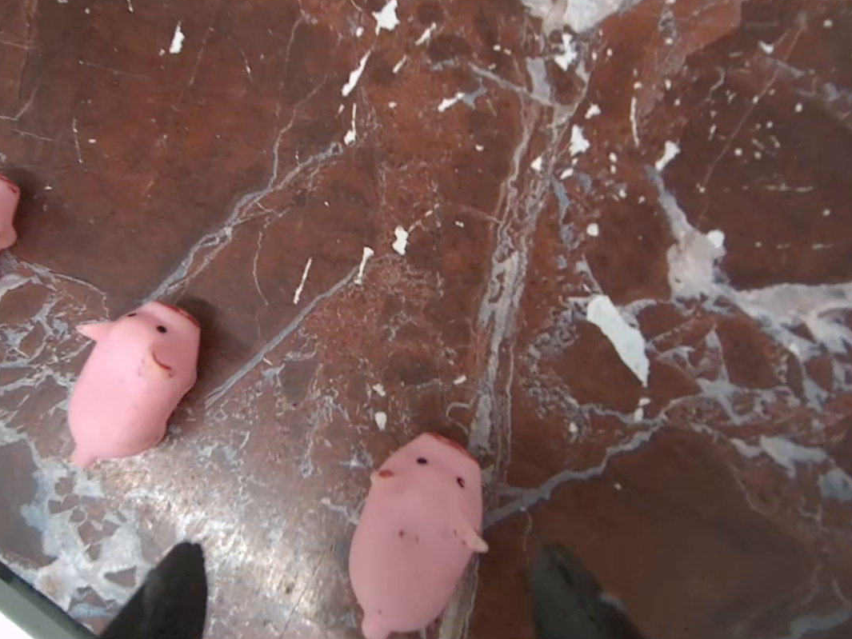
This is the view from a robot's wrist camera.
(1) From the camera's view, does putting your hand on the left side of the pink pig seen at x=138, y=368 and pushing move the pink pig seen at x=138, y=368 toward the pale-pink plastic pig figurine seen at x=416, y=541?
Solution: Yes
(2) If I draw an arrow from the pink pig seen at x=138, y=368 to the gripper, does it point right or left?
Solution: Right
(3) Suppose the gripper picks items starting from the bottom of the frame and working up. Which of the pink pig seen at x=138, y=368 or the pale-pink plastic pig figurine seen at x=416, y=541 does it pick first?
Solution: The pale-pink plastic pig figurine
